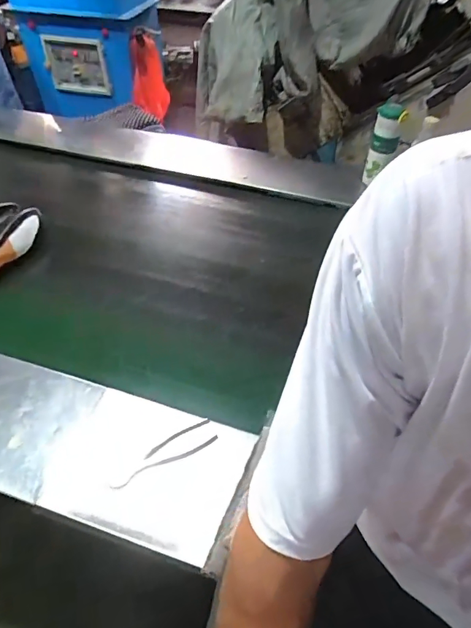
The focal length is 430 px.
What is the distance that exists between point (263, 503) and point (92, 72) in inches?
98.54

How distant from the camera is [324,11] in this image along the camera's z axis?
57.48 inches

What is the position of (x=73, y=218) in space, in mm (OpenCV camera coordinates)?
(-461, -274, 1222)

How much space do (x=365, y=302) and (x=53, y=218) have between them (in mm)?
1127

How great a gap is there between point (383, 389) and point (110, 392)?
626 millimetres

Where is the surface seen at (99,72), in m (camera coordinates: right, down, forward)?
(-0.719, -1.276, 2.258)

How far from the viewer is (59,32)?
2191 millimetres

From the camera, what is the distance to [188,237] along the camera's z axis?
121.3cm

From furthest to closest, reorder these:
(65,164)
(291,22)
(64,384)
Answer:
(291,22) → (65,164) → (64,384)

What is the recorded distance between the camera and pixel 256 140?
1.578 metres

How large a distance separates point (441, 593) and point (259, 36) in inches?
66.27

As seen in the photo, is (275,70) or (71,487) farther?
(275,70)

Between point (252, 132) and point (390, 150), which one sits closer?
point (390, 150)

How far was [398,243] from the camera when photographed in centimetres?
22.5

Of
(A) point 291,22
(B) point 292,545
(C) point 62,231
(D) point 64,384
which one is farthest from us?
(A) point 291,22

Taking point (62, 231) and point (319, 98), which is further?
point (319, 98)

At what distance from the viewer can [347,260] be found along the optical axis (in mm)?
250

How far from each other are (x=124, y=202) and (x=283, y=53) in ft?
2.718

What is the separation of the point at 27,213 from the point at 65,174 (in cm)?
29.5

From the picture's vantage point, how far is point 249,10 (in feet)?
5.065

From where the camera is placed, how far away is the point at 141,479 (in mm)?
724

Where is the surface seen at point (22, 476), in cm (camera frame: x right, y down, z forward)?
(-35.0, 26.6, 70.3)

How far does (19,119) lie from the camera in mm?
1601
